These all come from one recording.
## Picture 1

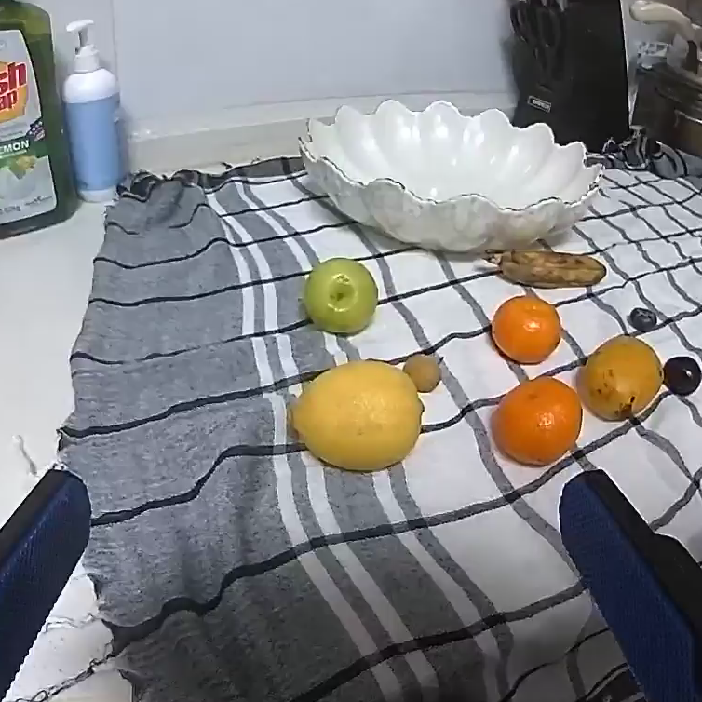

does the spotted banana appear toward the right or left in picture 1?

right

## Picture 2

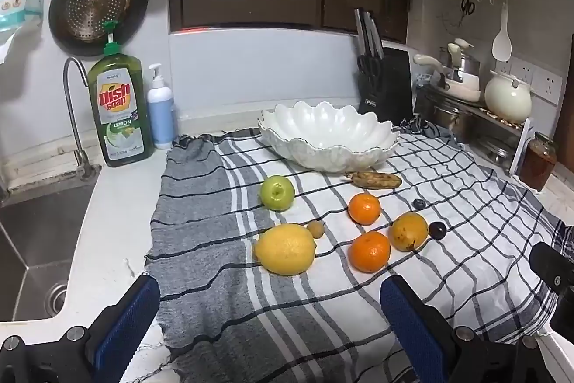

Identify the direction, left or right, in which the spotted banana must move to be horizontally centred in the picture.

left

